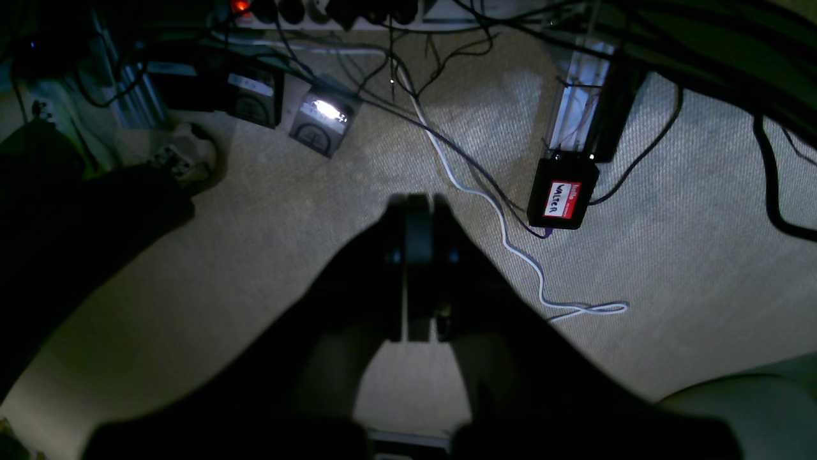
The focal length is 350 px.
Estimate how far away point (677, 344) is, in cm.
81.9
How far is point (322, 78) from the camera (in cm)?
61.4
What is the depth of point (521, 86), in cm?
57.6
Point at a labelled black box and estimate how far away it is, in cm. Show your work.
Location: (561, 200)
Edge pixels: (554, 227), (571, 155)
Span in pixels = √((571 − 554)² + (227 − 155)²) = 74 px
Actual span ≈ 13.2 cm
Distance = focal length × actual span ÷ span in pixels = 350 × 13.2 ÷ 74 = 62.4 cm
